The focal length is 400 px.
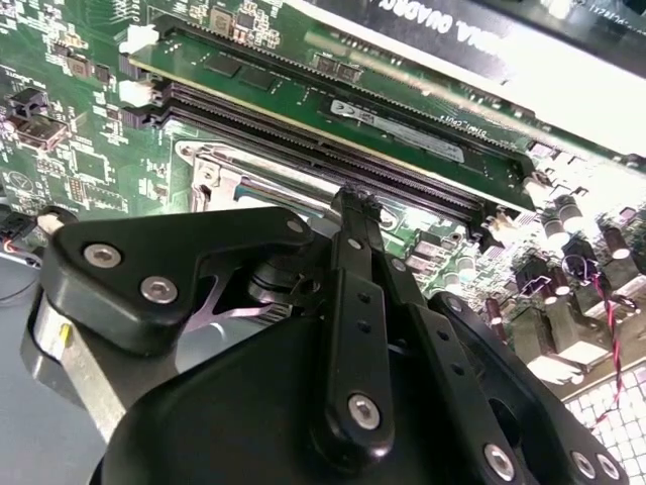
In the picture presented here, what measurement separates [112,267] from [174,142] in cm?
11.5

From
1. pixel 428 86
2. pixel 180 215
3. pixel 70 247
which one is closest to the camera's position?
pixel 70 247

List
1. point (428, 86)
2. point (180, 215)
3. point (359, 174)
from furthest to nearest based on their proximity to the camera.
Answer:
point (359, 174), point (428, 86), point (180, 215)

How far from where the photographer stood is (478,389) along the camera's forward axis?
7.9 cm

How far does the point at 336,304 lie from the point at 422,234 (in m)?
0.11

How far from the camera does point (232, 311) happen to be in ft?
0.34

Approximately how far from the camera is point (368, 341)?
0.08 meters

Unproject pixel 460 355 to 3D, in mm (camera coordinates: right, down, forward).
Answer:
(30, 25, 87)

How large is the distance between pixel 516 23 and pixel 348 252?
0.07 metres

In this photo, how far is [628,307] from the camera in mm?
174

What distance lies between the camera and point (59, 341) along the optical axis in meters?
0.07

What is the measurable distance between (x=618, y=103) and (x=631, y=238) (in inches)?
5.18

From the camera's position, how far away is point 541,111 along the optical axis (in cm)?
6.9

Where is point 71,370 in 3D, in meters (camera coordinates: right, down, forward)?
(-0.046, 0.024, 0.073)

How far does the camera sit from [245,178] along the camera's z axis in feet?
0.57

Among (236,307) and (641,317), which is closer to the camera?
(236,307)

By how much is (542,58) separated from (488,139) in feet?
0.29

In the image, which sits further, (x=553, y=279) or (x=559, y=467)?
(x=553, y=279)

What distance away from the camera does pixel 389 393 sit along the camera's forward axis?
67 millimetres

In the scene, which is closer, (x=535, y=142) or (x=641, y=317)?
(x=535, y=142)

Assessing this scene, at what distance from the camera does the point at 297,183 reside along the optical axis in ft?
0.57

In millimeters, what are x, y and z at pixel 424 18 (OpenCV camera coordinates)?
(16, -35, 62)

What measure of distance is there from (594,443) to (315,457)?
64 mm
